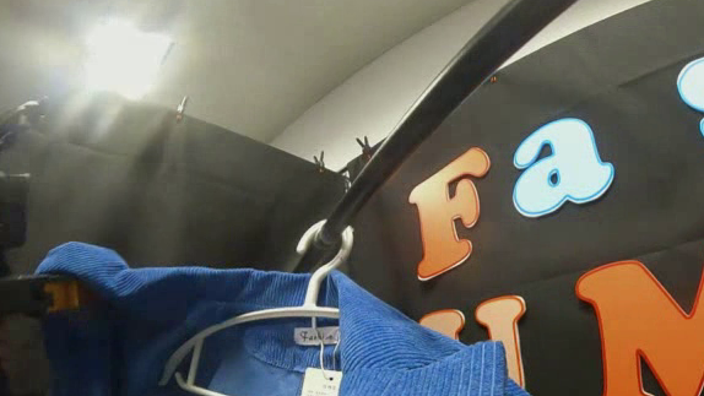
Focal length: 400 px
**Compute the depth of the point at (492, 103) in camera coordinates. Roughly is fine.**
37 in

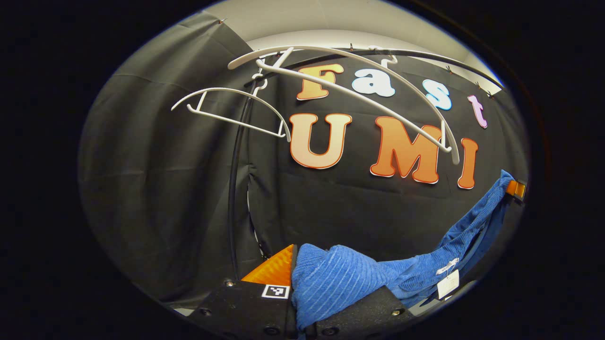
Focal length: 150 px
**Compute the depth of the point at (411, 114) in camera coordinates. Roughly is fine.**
21 in

